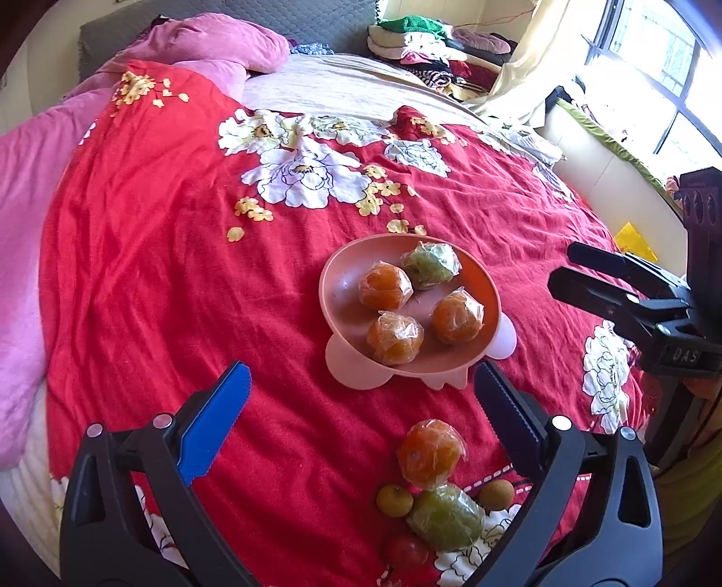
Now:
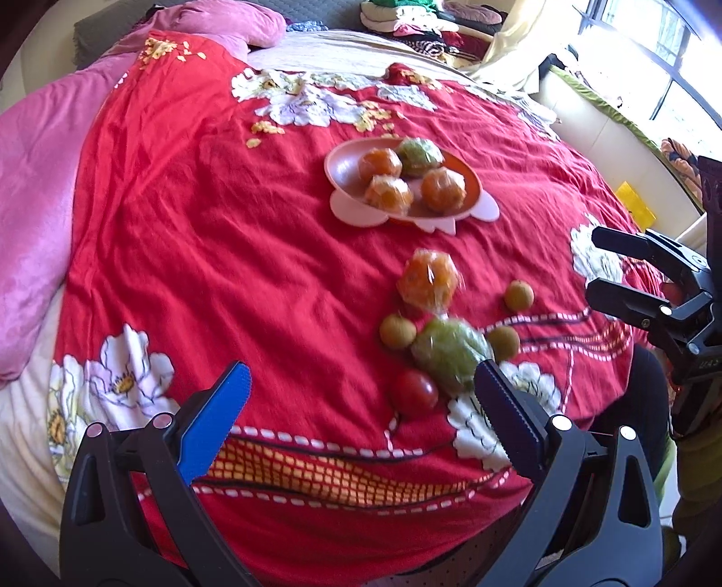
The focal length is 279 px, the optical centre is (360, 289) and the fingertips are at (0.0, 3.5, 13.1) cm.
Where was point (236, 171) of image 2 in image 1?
[213, 284]
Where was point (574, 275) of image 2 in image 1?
[581, 397]
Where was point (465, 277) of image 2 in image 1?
[470, 430]
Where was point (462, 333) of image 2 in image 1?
[458, 512]
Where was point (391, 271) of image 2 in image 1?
[392, 433]
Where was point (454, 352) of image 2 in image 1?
[448, 528]
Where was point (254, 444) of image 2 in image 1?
out of view
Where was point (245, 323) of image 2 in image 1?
[239, 502]
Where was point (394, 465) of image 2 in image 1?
out of view
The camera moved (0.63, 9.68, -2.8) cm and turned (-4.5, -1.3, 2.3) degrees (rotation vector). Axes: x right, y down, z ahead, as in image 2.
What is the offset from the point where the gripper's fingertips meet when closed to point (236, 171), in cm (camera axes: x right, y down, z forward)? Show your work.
In image 1: (213, 284)
Lens distortion: too large to triangulate
Estimated depth ≈ 23.0 cm
Right of the camera ≈ -11.9 cm
Down from the camera ≈ -11.3 cm
From the fingertips = (right, down, depth) - fingertips = (-11.9, -11.3, 23.0) - (0.0, 3.5, 13.1) = (-11.9, -14.8, 9.9) cm
Would the fingertips close on that exact spot? no
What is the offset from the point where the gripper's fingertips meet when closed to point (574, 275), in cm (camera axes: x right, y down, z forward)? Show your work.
In image 1: (581, 397)
Lens distortion: too large to triangulate
Estimated depth ≈ 22.5 cm
Right of the camera ≈ 22.0 cm
Down from the camera ≈ -1.4 cm
From the fingertips = (right, down, depth) - fingertips = (22.0, -1.4, 22.5) - (0.0, 3.5, 13.1) = (22.0, -4.9, 9.4) cm
Would the fingertips close on that exact spot? no
